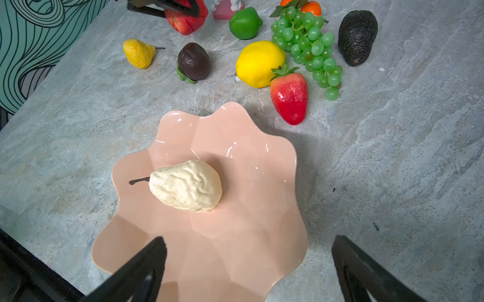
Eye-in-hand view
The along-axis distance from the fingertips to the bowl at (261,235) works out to 7.8 centimeters.
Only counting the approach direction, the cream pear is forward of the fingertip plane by 10.0 centimeters.
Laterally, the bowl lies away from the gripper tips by 1.7 centimeters to the right.
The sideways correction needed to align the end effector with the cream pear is 7.1 centimeters to the left.
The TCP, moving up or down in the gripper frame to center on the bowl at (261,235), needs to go 9.4 centimeters down.
